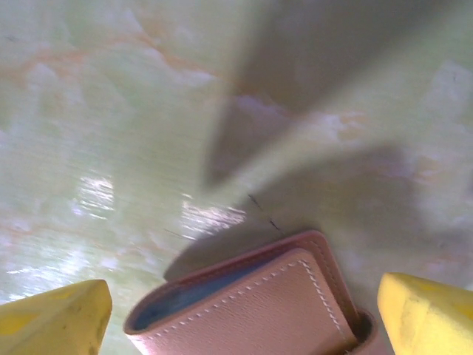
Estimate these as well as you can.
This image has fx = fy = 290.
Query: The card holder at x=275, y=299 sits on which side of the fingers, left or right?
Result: Right, I think.
